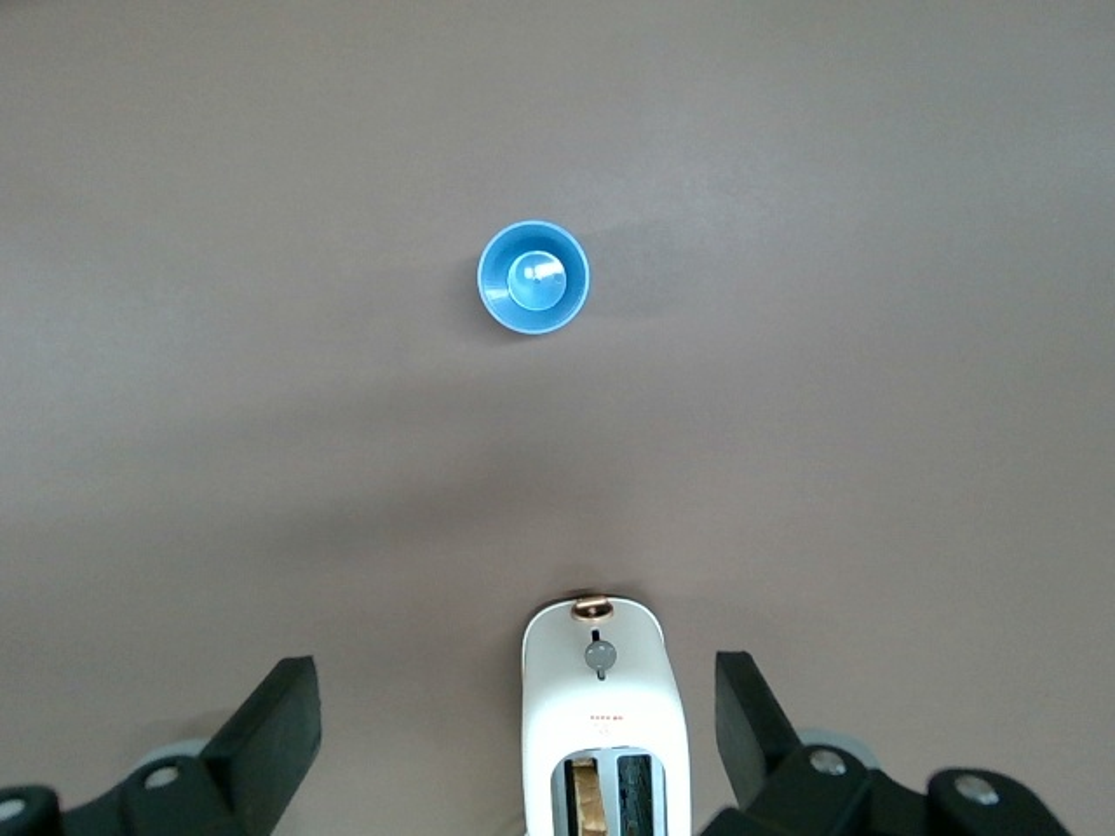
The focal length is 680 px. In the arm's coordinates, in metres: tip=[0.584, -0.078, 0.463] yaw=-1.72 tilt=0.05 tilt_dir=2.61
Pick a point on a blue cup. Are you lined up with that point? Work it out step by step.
Blue cup: pixel (532, 274)
Where the gripper would land: (554, 403)
Offset right in the image ≈ -0.016 m
Offset up in the image ≈ 0.115 m
Image right, in the arm's axes = (cos(yaw), sin(yaw)) = (cos(-1.72), sin(-1.72)) = (-0.149, -0.989)
Image up, in the arm's axes = (-sin(yaw), cos(yaw)) = (0.989, -0.149)
Move = offset right × image right + offset up × image up = -0.016 × (-0.149, -0.989) + 0.115 × (0.989, -0.149) = (0.116, -0.001) m
Target = tip + move = (0.584, -0.078) + (0.116, -0.001) = (0.700, -0.079) m
Length of the move = √(0.116² + (-0.001)²) = 0.116 m
Lined up (within 0.02 m)? 0.116 ≥ 0.02, so no
